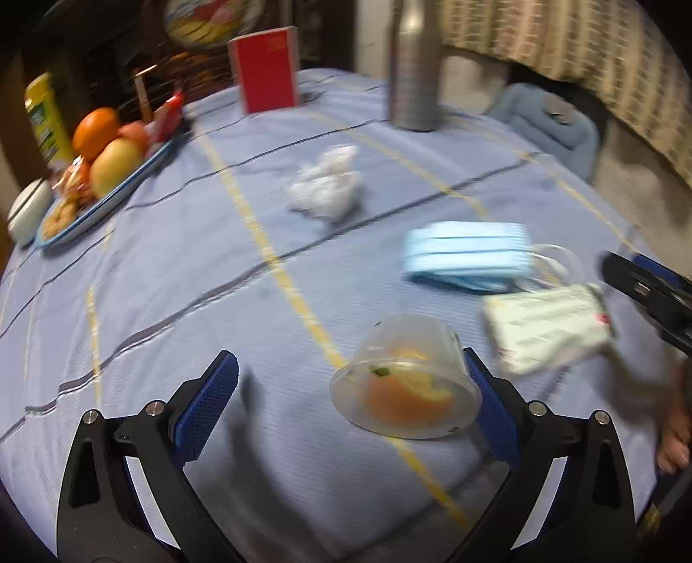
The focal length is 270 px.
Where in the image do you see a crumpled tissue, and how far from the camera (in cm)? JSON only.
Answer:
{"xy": [324, 186], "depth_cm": 17.3}

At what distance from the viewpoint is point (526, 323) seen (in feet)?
0.371

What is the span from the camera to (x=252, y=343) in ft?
0.440

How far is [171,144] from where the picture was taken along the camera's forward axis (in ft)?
0.942

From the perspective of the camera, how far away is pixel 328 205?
170 millimetres

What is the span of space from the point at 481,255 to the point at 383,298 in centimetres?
6.0

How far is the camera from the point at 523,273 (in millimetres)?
123

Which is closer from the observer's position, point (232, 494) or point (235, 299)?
point (232, 494)

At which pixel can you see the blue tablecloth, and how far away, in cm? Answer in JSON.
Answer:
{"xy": [182, 268], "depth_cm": 16.6}

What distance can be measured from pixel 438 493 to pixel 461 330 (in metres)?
0.087

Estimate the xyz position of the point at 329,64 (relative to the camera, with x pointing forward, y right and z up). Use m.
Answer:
(1.277, -0.103, 1.348)

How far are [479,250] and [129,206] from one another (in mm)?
325

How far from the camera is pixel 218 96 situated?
0.466 metres

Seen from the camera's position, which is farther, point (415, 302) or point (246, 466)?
point (415, 302)

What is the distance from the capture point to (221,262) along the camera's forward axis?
0.168 meters

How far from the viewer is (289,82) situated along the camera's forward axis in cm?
32.7

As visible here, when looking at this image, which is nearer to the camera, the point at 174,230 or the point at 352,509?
the point at 352,509

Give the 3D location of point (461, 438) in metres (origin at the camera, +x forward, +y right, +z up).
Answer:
(0.102, 0.054, -0.075)

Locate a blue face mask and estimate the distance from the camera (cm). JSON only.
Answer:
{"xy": [466, 255], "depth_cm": 13.6}

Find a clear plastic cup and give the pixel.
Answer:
(406, 381)

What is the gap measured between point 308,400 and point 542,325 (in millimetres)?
125
